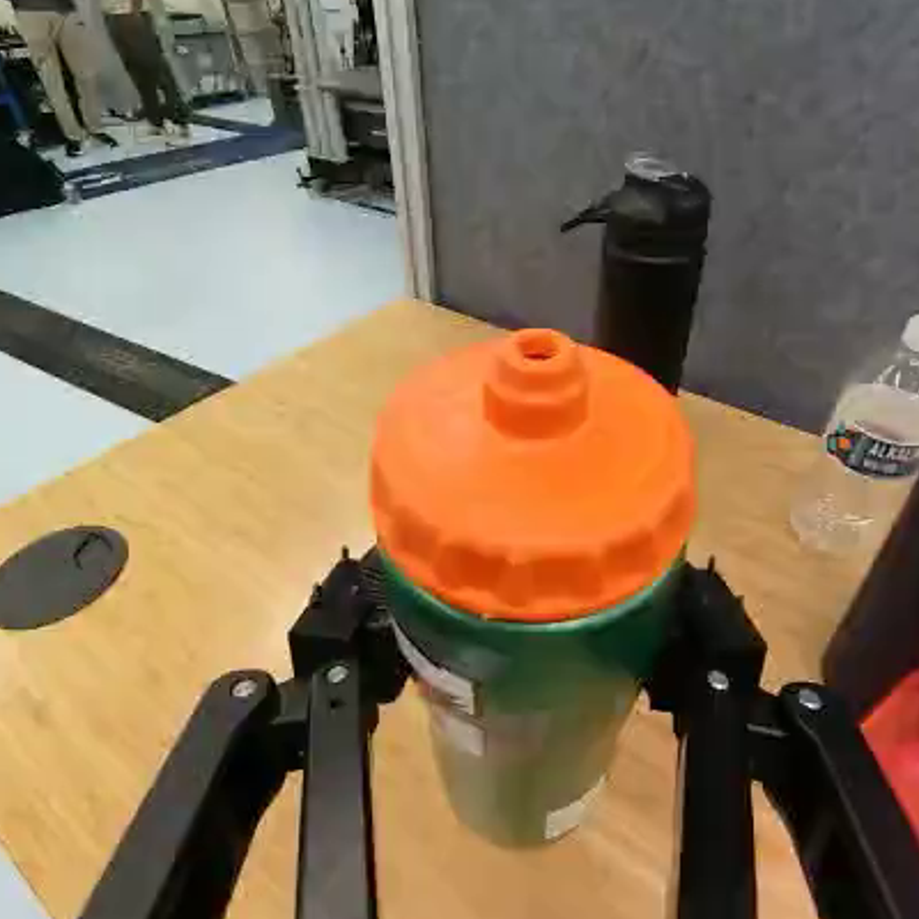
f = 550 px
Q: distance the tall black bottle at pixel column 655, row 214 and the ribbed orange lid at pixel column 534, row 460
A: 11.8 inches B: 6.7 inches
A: A: 11.8 inches
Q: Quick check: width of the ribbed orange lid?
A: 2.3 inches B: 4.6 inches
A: A: 2.3 inches
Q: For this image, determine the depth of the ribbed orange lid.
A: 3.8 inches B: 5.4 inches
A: A: 3.8 inches
